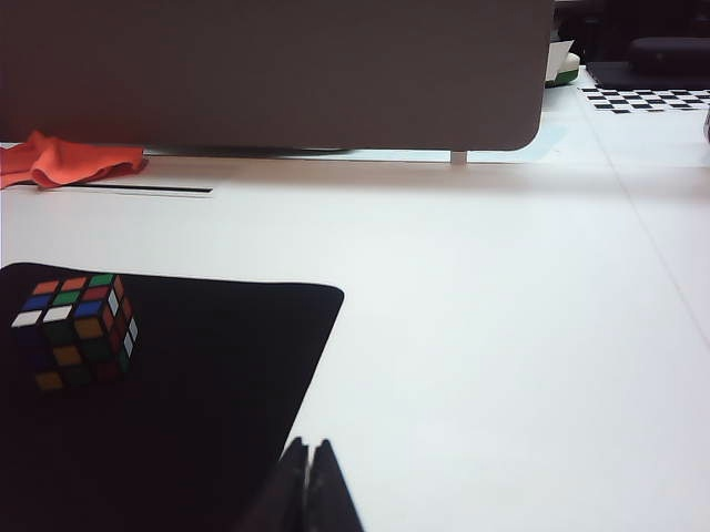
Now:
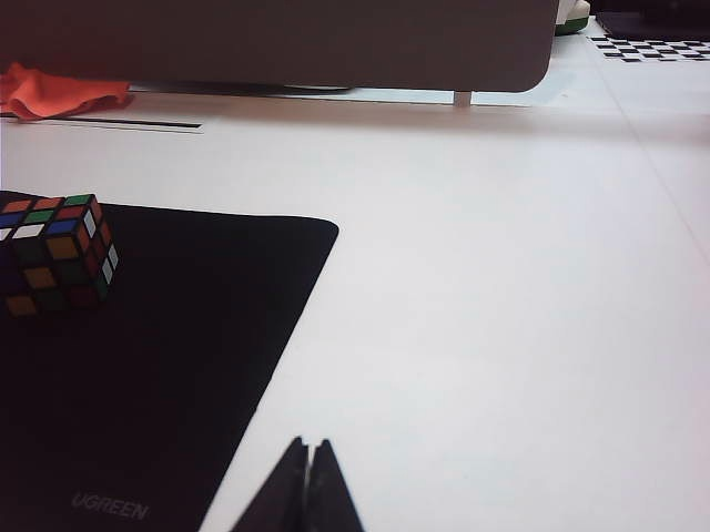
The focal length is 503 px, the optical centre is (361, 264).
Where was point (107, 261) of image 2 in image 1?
[128, 334]
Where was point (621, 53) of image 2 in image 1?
[611, 104]
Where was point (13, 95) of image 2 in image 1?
[35, 165]
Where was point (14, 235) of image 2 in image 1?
[44, 318]
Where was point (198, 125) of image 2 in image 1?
[208, 190]
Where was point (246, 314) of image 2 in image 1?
[259, 384]
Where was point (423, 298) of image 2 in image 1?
[425, 364]
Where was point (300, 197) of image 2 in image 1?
[306, 262]
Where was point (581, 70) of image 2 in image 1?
[572, 123]
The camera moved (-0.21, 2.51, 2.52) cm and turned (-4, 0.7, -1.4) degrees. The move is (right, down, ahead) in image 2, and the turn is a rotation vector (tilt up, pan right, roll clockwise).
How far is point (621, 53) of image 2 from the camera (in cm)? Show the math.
Same point in image 1: (611, 104)
Lens distortion: small
Without the rotation = (611, 104) rotated by (4, -0.7, 1.4) degrees = (614, 72)
Disparity in y = 72 - 53 = 19 px
Pixels from centre = 72 - 264 = -192 px
Depth = (focal length * move down - pixels from centre * move ahead) / disparity = (503 * 2.51 - (-192) * 2.52) / 19 = (1262.53 - (-483.84)) / 19 = 1746.37 / 19 = 91.9 cm
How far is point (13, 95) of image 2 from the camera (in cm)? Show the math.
Same point in image 1: (35, 165)
Lens distortion: small
Without the rotation = (35, 165) rotated by (4, -0.7, 1.4) degrees = (24, 119)
Disparity in y = 119 - 95 = 24 px
Pixels from centre = 119 - 264 = -145 px
Depth = (focal length * move down - pixels from centre * move ahead) / disparity = (503 * 2.51 - (-145) * 2.52) / 24 = (1262.53 - (-365.4)) / 24 = 1627.93 / 24 = 67.8 cm
